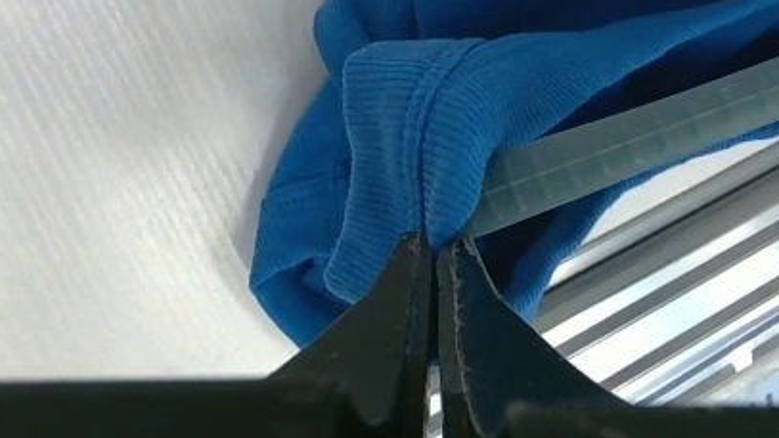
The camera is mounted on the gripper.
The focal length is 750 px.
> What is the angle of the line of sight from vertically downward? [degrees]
30°
